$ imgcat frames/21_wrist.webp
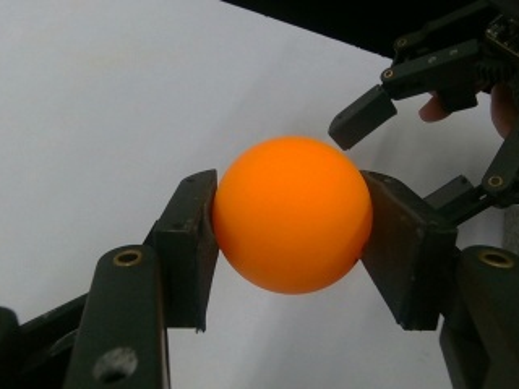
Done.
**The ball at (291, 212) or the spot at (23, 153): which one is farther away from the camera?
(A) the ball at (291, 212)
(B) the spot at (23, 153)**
(B) the spot at (23, 153)

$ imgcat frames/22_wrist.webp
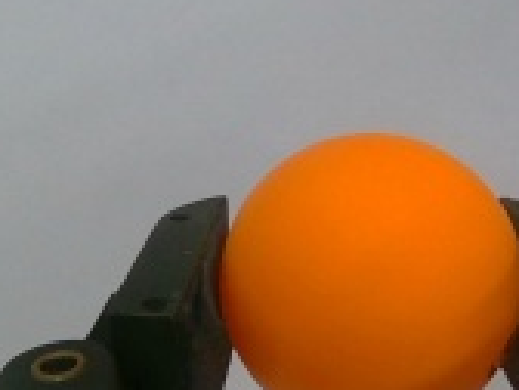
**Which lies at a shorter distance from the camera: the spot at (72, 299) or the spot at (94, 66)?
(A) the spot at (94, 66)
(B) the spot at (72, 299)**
(B) the spot at (72, 299)

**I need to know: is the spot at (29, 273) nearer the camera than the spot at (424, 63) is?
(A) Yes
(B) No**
(A) Yes

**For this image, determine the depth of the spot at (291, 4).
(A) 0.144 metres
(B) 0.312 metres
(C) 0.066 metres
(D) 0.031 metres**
(B) 0.312 metres

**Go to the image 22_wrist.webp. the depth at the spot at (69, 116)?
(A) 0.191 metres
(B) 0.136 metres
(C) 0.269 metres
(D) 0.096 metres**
(C) 0.269 metres

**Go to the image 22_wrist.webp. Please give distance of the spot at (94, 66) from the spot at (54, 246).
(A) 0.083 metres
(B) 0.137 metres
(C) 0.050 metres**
(A) 0.083 metres

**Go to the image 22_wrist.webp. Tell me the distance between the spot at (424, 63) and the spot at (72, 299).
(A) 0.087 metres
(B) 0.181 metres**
(B) 0.181 metres

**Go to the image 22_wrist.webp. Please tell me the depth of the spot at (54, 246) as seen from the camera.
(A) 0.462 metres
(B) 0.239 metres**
(B) 0.239 metres

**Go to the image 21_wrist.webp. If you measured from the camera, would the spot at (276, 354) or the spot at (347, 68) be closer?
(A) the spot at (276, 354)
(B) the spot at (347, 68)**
(A) the spot at (276, 354)

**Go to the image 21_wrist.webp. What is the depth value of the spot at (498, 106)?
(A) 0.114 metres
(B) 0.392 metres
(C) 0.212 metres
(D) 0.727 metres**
(C) 0.212 metres

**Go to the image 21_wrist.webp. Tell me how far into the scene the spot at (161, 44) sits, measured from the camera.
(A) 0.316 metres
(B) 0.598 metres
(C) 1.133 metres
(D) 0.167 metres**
(A) 0.316 metres

